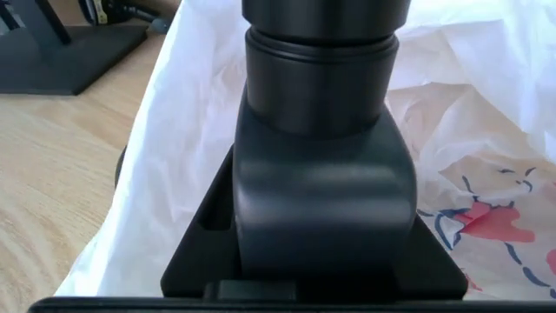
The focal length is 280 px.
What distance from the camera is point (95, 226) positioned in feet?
0.69

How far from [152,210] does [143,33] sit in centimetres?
38.5

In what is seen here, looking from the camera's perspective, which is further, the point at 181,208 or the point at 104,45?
the point at 104,45

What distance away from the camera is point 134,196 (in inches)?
4.77

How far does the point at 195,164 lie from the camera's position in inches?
5.97

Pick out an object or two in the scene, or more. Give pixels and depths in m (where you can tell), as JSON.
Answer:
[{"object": "black bottle", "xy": [321, 174]}, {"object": "shopping bag", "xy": [165, 182], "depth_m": 0.136}]

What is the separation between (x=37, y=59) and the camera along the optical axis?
1.279 feet

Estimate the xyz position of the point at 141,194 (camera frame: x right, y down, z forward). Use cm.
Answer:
(-6.0, 1.6, 12.4)

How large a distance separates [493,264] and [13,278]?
0.29m

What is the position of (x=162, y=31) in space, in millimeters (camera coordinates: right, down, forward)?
(-176, -189, 432)

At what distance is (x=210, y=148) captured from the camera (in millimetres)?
159

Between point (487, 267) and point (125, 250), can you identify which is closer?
point (125, 250)

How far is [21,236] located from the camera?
0.676 ft

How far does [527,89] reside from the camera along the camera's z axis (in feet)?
0.41

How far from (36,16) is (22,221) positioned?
0.30 m

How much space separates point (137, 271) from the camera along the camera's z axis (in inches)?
4.89

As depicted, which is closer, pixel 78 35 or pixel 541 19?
pixel 541 19

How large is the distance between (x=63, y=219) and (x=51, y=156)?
0.09m
